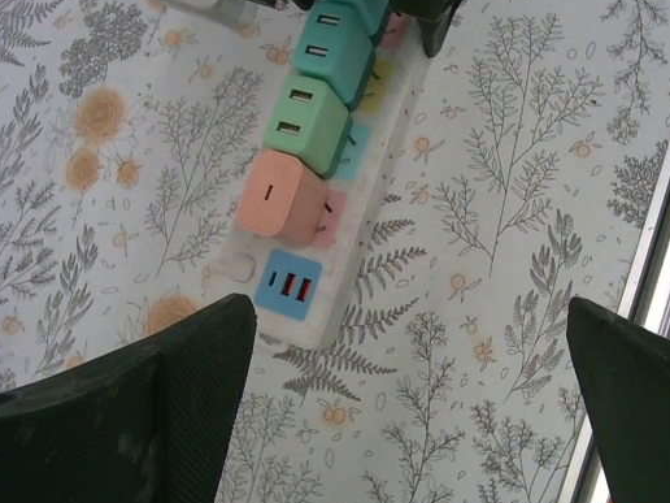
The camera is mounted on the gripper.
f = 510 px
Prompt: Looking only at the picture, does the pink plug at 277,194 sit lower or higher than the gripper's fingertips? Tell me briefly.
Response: In the picture, the pink plug at 277,194 appears higher than the gripper's fingertips.

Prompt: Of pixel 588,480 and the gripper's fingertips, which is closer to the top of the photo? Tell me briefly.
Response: The gripper's fingertips are nearer the top of the photo than pixel 588,480.

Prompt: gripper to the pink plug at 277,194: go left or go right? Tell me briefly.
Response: It's left for the pink plug at 277,194.

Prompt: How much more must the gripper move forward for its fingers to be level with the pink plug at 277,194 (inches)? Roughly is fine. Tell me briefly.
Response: The pink plug at 277,194 is 4 inches ahead.

